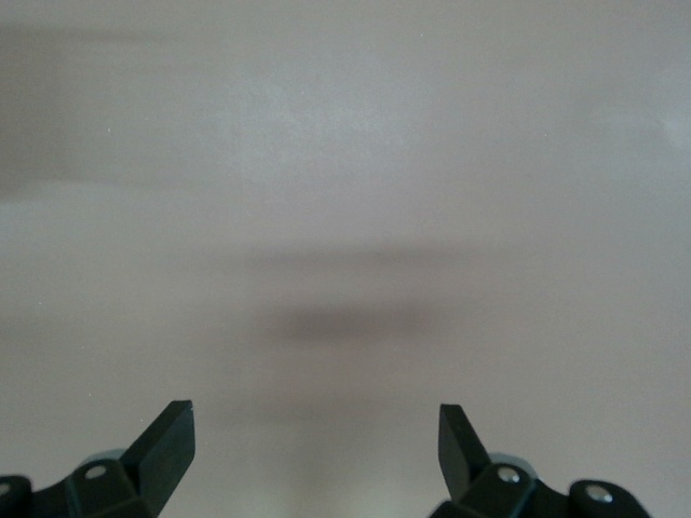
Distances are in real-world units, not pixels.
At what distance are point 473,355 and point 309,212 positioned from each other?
30.0 centimetres

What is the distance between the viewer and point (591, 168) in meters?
0.543

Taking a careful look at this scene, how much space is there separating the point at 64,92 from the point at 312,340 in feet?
1.420

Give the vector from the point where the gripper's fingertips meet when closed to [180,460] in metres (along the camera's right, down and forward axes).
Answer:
(-0.045, 0.007, -0.024)

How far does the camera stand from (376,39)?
0.503 m

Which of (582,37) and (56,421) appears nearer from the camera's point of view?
(582,37)

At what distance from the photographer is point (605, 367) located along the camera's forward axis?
1.949 feet

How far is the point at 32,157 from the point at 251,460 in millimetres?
489

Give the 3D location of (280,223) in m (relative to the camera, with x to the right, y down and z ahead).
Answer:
(-0.087, -0.047, 0.537)

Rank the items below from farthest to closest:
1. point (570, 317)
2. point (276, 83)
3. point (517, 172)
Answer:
point (570, 317)
point (517, 172)
point (276, 83)

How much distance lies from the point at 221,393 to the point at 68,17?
19.64 inches

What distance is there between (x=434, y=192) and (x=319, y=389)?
1.012 feet

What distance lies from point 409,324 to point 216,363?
0.877 ft

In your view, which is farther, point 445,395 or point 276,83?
point 445,395

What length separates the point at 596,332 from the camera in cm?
58.4

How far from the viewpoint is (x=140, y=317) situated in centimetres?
55.0

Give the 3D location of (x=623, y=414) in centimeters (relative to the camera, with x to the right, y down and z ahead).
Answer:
(40.5, 22.7, 60.9)

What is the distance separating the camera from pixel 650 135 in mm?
539

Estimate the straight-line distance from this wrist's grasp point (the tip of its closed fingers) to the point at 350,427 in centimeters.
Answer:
46.3

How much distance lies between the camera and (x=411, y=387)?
58.5cm

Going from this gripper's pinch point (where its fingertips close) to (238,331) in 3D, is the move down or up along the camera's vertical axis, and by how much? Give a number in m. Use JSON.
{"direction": "down", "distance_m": 0.036}

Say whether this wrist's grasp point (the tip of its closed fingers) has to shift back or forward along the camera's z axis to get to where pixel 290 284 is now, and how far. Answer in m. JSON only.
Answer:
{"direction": "forward", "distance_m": 0.387}

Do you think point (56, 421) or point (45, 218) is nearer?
point (45, 218)

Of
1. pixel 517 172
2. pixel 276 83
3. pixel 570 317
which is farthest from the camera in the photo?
pixel 570 317

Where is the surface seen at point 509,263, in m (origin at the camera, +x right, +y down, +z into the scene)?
(0.216, 0.004, 0.561)

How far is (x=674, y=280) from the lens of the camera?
1.888ft

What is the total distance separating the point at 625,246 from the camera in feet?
1.850
